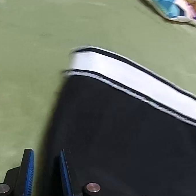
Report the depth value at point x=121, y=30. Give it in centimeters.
37.9 cm.
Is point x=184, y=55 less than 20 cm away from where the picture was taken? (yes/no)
No.
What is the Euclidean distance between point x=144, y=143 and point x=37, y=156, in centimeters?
11.3 cm.
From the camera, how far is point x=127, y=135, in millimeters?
185 mm.
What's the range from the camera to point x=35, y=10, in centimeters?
33.4 cm.
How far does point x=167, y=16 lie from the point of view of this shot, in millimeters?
552 mm.
